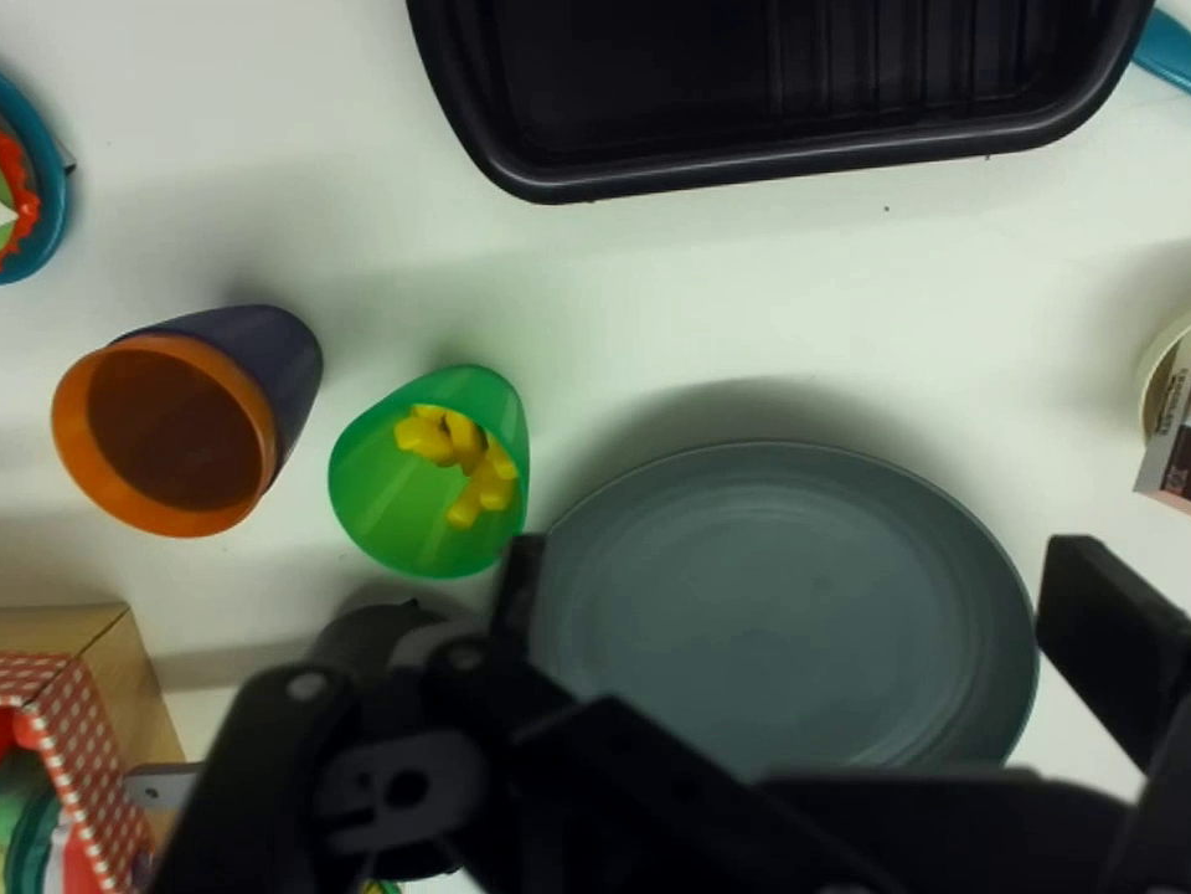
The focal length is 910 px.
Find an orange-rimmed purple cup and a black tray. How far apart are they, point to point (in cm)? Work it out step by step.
Orange-rimmed purple cup: at (165, 435), depth ≈ 37.5 cm
Black tray: at (810, 124), depth ≈ 34.7 cm
Difference across the image ≈ 28.5 cm
Depth difference = 37.5 − 34.7 = 2.8 cm
Distance = √(difference across the image² + depth difference²) = √(28.5² + 2.8²) = 28.6 cm
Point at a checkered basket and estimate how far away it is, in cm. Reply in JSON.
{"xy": [84, 745], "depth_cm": 41.6}
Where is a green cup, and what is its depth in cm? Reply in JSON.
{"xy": [376, 484], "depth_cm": 37.6}
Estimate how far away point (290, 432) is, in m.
0.35
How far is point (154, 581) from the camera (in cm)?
47.5
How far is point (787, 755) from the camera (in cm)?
48.2
